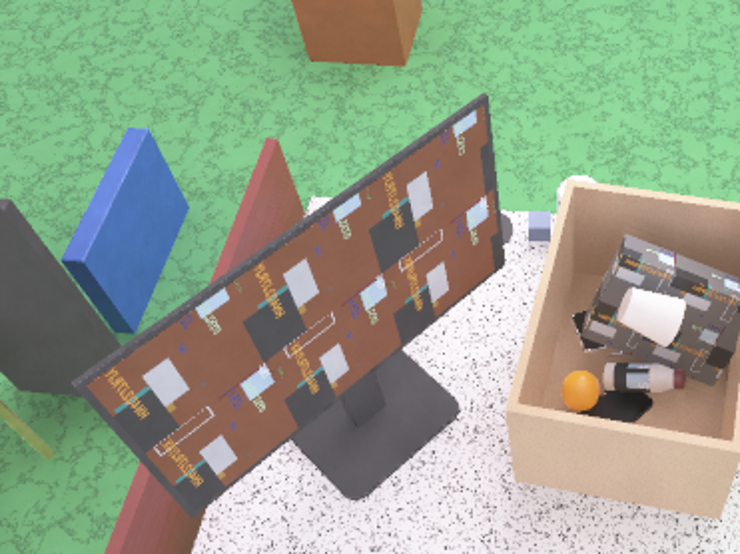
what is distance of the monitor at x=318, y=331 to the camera Close to 1.22 m.
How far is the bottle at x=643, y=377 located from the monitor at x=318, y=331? approx 0.49 m
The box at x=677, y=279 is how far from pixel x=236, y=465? I get 0.65 m.
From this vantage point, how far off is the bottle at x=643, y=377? Depth: 1.35 m.
